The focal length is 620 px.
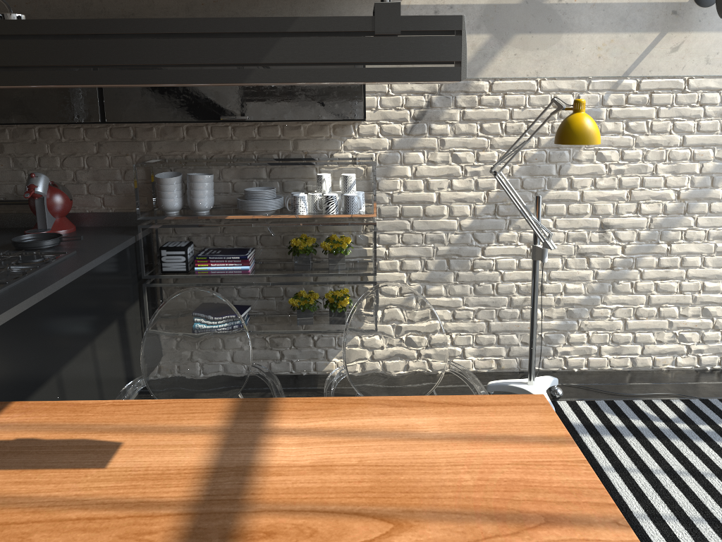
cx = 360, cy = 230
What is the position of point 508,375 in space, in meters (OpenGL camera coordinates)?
(0.88, -0.86, -3.72)

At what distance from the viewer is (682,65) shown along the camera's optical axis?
3426 millimetres

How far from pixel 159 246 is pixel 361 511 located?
2.57 meters

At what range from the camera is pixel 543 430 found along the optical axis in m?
1.66

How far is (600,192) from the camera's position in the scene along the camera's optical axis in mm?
3557

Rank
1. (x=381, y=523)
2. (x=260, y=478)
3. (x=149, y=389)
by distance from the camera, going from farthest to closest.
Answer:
(x=149, y=389) > (x=260, y=478) > (x=381, y=523)

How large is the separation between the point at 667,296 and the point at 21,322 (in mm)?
3351

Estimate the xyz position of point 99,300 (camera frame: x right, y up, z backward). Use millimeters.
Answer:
(-1189, -318, -2841)

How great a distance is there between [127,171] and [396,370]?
2.11 m

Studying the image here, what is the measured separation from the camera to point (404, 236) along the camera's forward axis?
3596 mm

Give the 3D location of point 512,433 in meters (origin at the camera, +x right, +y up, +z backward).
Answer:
(0.40, -0.53, -1.64)

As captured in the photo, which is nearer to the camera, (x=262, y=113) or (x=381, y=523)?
(x=381, y=523)

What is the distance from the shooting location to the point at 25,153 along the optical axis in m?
3.49

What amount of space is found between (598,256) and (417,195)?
3.69 feet

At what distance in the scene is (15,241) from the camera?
10.0ft

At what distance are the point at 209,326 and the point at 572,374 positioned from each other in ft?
7.91

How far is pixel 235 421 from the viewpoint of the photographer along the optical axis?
1718 millimetres

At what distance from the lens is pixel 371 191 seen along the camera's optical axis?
3.52 metres

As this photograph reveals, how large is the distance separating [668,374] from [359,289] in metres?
1.91

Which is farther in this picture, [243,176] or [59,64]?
[243,176]

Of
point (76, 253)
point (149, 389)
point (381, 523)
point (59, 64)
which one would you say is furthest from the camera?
point (76, 253)

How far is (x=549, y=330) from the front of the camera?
372 centimetres

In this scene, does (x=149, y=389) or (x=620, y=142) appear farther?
(x=620, y=142)
